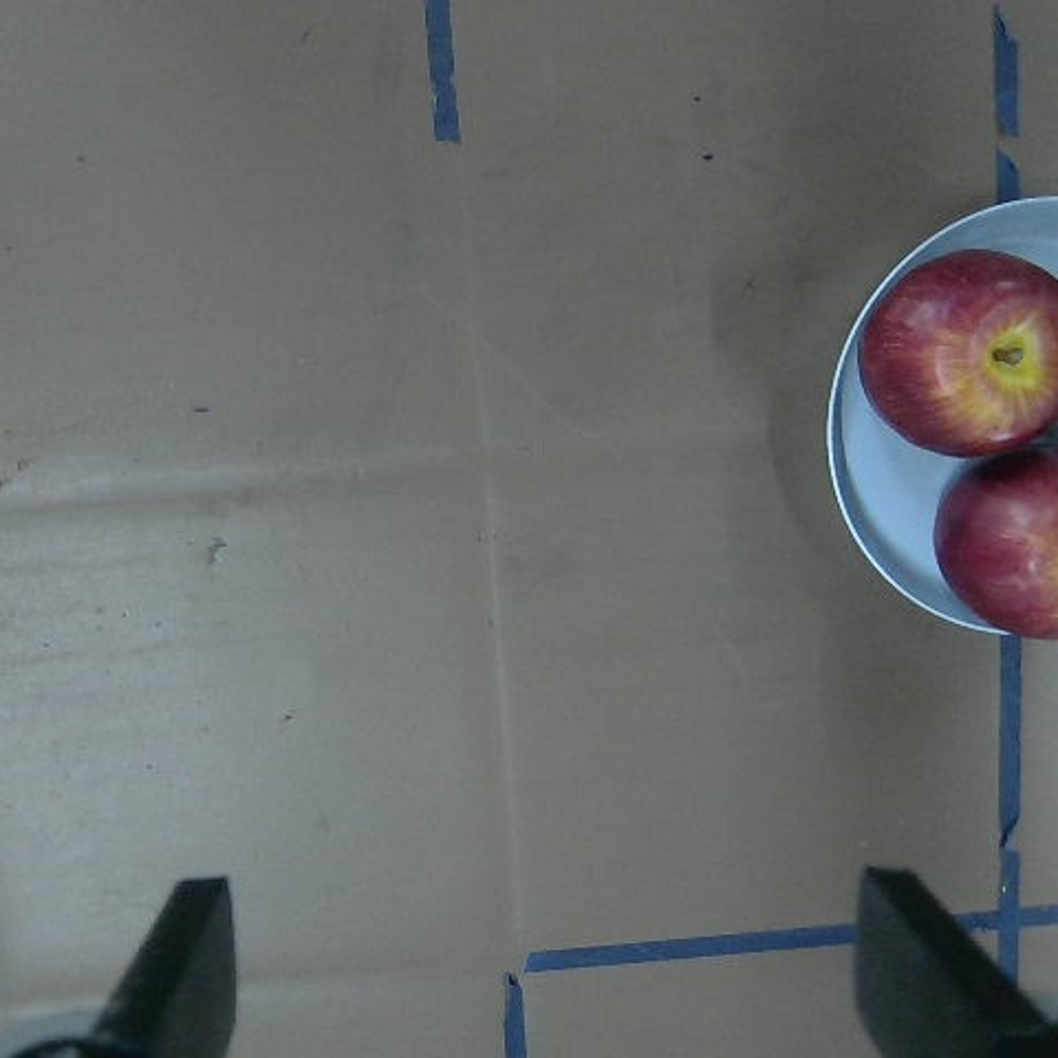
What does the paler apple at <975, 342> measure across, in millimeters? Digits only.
76
